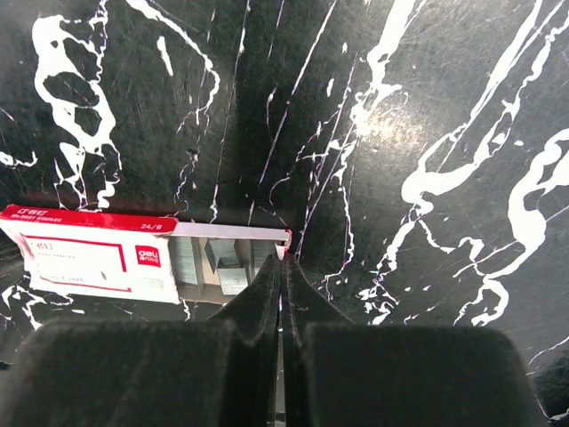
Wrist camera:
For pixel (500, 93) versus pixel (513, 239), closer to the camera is pixel (500, 93).
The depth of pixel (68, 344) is 3.2 cm.
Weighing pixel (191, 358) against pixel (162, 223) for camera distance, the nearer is pixel (191, 358).
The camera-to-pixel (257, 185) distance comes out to 13.2 cm.
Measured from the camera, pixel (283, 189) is 13.2 cm away.
